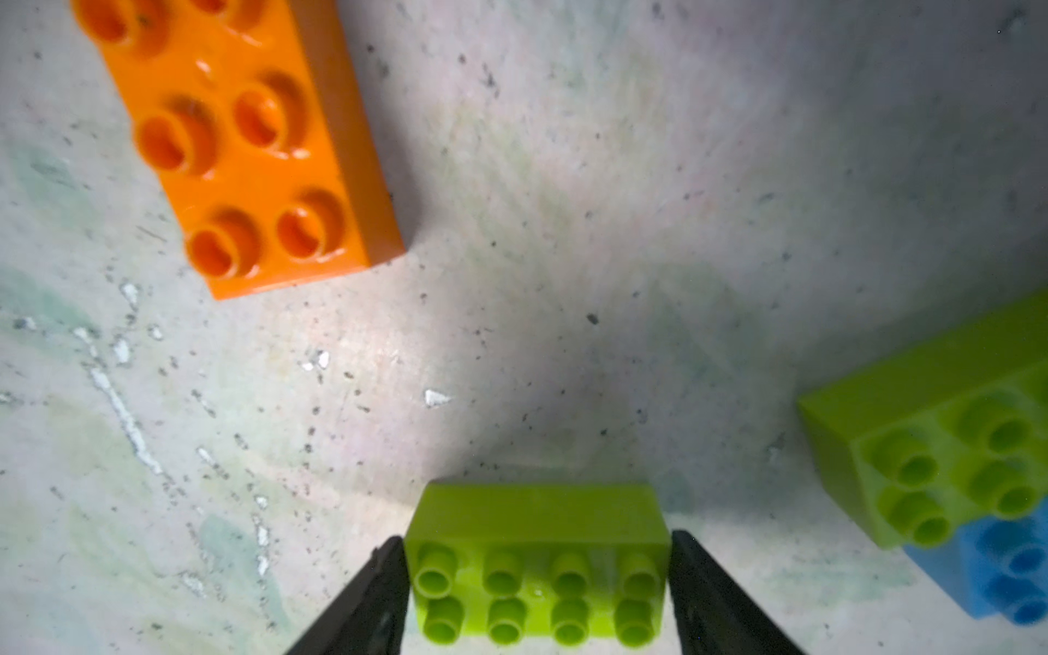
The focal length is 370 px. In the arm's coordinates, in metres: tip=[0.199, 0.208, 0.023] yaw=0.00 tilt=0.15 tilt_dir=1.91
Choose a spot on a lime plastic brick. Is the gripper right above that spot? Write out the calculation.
Lime plastic brick: at (529, 560)
Spot straight below the gripper: (531, 548)
Gap right in the image ≈ 0.000 m
Gap up in the image ≈ 0.005 m, ignoring height (the point only appears below the landing spot because of the viewpoint)
Image right, in the arm's axes = (cos(yaw), sin(yaw)) = (cos(0.00), sin(0.00)) = (1.000, 0.000)
Image up, in the arm's axes = (-sin(yaw), cos(yaw)) = (0.000, 1.000)
Move = gap right × image right + gap up × image up = 0.000 × (1.000, 0.000) + 0.005 × (0.000, 1.000) = (0.000, 0.005) m
Goal = tip + move = (0.199, 0.208) + (0.000, 0.005) = (0.199, 0.213) m
Distance to move = √(0.000² + 0.005²) = 0.005 m
Lined up (within 0.02 m)? 0.005 < 0.02, so yes
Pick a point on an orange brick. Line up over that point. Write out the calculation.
Orange brick: at (234, 78)
Spot straight below the gripper: (531, 548)
Gap right in the image ≈ -0.047 m
Gap up in the image ≈ 0.096 m
Image right, in the arm's axes = (cos(yaw), sin(yaw)) = (cos(0.00), sin(0.00)) = (1.000, 0.000)
Image up, in the arm's axes = (-sin(yaw), cos(yaw)) = (0.000, 1.000)
Move = gap right × image right + gap up × image up = -0.047 × (1.000, 0.000) + 0.096 × (0.000, 1.000) = (-0.047, 0.096) m
Goal = tip + move = (0.199, 0.208) + (-0.047, 0.096) = (0.152, 0.304) m
Distance to move = √((-0.047)² + 0.096²) = 0.107 m
Lined up before the move (within 0.02 m)? 0.107 ≥ 0.02, so no
